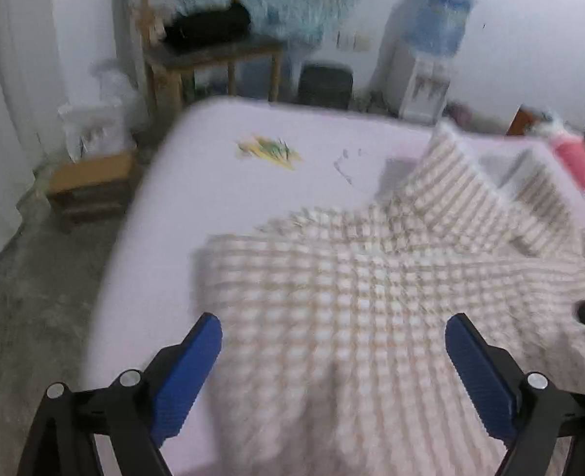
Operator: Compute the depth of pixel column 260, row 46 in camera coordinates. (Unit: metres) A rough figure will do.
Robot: The camera is 0.75 m from pixel column 260, row 46.
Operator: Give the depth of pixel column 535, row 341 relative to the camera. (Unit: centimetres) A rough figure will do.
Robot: Its depth is about 15 cm.
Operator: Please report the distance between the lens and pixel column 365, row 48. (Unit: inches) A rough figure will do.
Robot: Roughly 50 in.
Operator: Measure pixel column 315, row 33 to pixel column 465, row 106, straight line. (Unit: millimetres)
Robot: Best guess: 904 mm.
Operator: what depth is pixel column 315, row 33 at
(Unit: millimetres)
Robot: That's 1188 mm.
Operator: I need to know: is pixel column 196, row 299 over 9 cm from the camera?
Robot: yep
